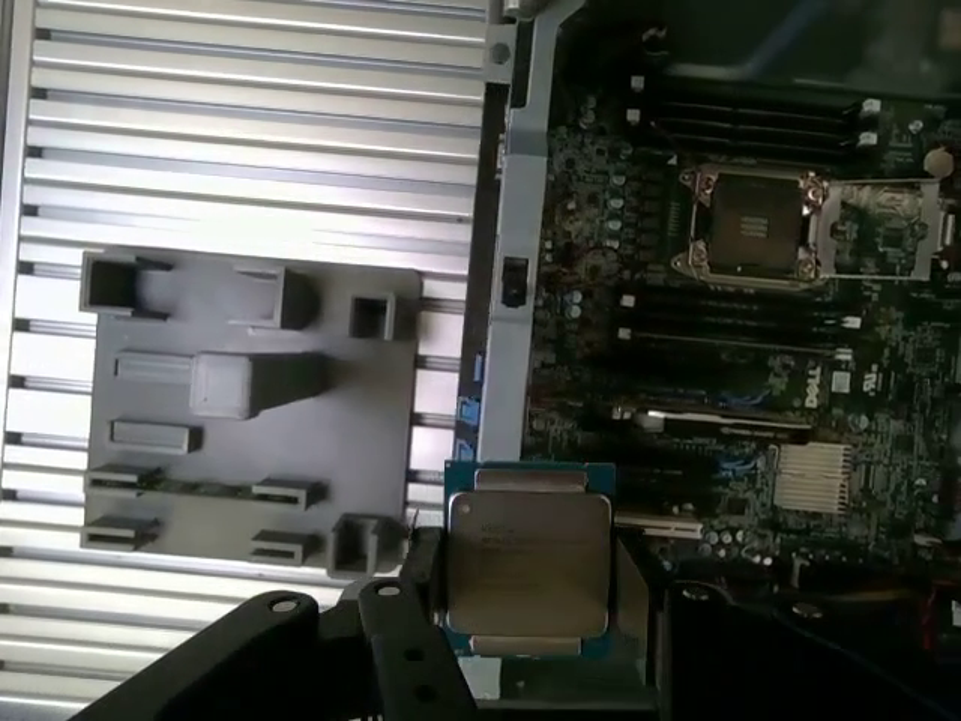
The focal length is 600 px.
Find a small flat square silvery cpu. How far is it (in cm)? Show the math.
Position in the image: (526, 559)
Opposite edges: (529, 464), (529, 655)
Size in the image = 655 - 464 = 191 px
True size ≈ 5.0 cm
Distance from the camera = focal length × true size / size in the image = 600 × 5.0 / 191 = 15.7 cm
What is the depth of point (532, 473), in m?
0.16
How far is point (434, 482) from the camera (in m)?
0.41
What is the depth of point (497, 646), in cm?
15.7
